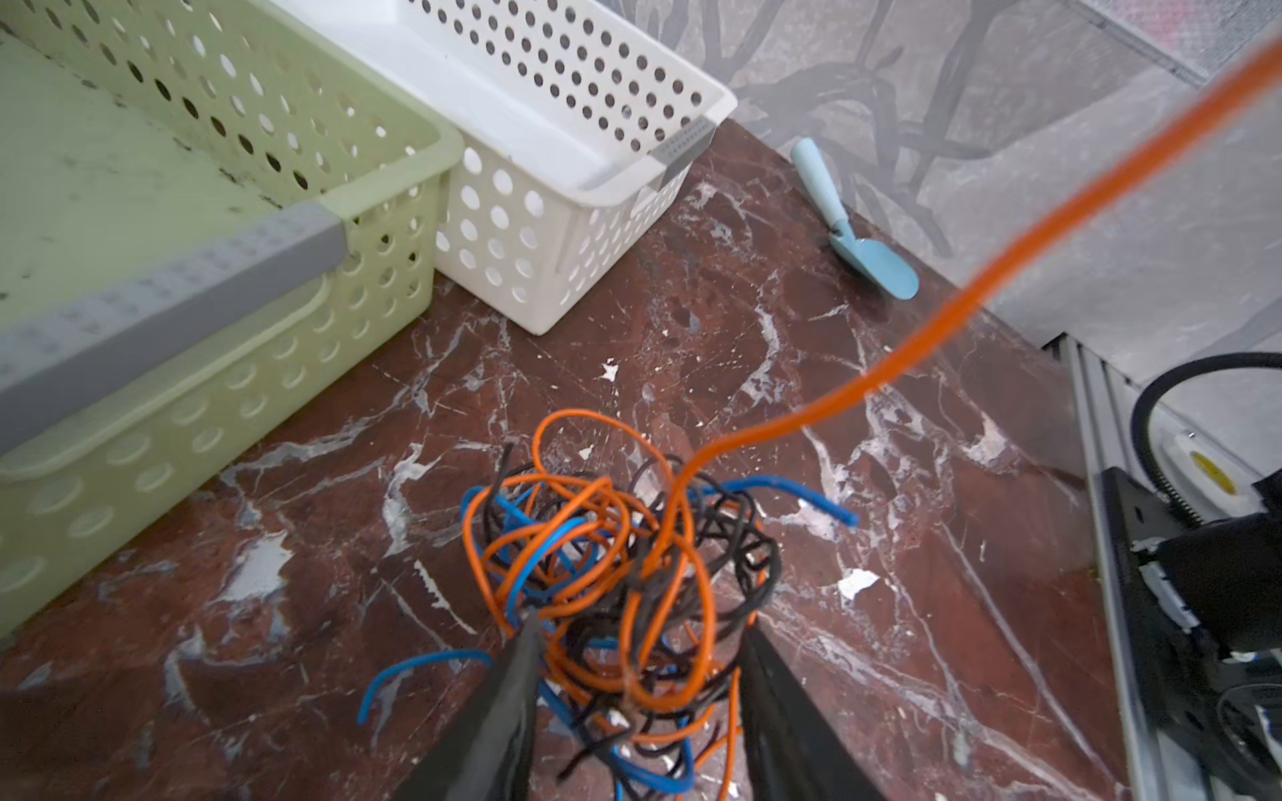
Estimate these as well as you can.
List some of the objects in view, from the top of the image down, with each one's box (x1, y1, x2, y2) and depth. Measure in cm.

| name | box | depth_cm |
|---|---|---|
| white plastic basket | [272, 0, 737, 334] | 35.6 |
| light blue scoop | [791, 138, 919, 300] | 42.0 |

